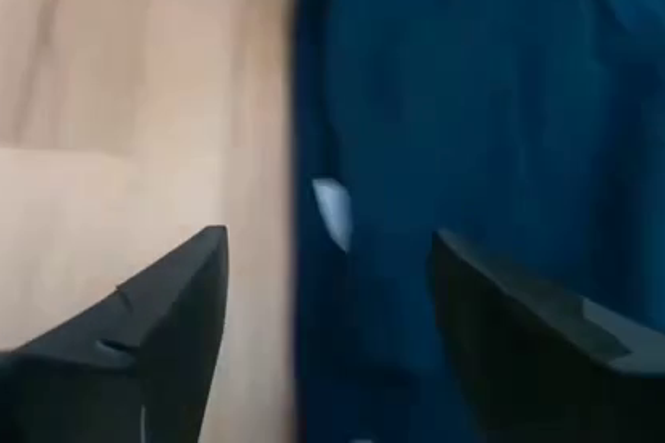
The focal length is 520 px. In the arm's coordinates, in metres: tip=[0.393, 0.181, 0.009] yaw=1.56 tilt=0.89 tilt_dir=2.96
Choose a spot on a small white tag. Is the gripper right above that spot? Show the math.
Small white tag: pixel (328, 212)
Going straight down, the gripper lands at: (316, 267)
Gap right in the image ≈ 0.004 m
Gap up in the image ≈ 0.014 m
Image right, in the arm's axes = (cos(yaw), sin(yaw)) = (cos(1.56), sin(1.56)) = (0.011, 1.000)
Image up, in the arm's axes = (-sin(yaw), cos(yaw)) = (-1.000, 0.011)
Move = gap right * image right + gap up * image up = 0.004 * (0.011, 1.000) + 0.014 * (-1.000, 0.011) = (-0.014, 0.004) m
Goal = tip + move = (0.393, 0.181) + (-0.014, 0.004) = (0.379, 0.185) m
Length of the move = sqrt((-0.014)^2 + 0.004^2) = 0.015 m
Lined up (within 0.02 m)? 0.015 < 0.02, so yes
